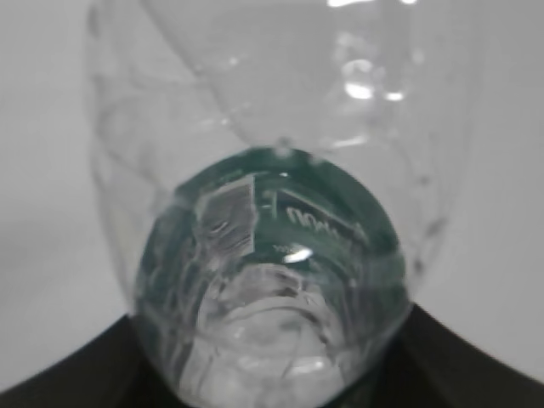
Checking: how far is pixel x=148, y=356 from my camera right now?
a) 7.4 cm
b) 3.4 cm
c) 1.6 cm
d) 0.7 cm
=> a
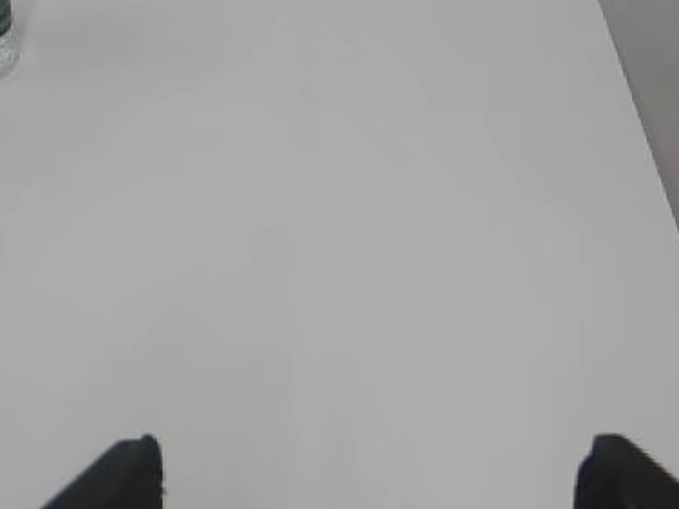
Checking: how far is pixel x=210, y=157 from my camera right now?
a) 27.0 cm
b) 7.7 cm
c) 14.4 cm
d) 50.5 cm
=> d
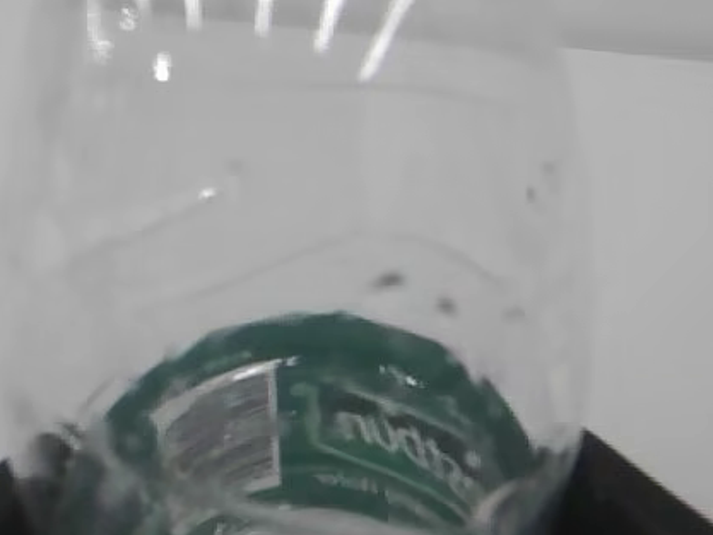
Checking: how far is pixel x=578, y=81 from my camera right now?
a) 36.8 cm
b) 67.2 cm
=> a
